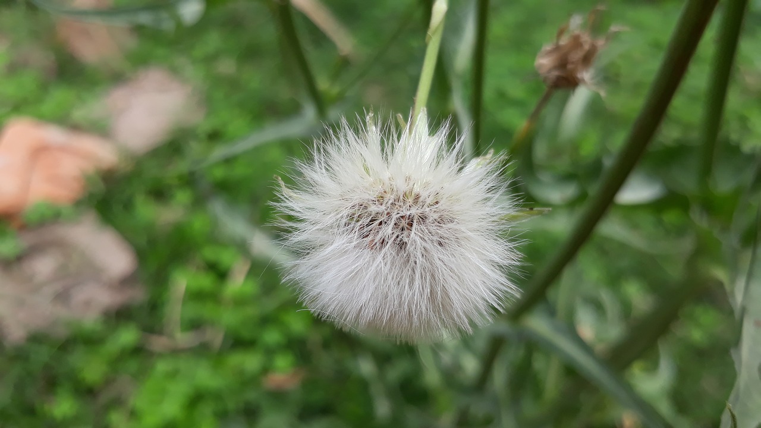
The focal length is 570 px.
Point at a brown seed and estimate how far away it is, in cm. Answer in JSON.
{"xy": [571, 54], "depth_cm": 8.2}
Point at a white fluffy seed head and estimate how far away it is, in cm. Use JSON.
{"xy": [399, 232], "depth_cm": 7.0}
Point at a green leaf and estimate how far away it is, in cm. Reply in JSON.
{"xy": [267, 137], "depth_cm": 11.5}
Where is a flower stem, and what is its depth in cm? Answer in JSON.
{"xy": [530, 122], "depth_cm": 8.3}
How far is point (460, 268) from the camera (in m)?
0.07
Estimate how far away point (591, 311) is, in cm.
16.1
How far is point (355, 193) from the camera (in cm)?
7.0
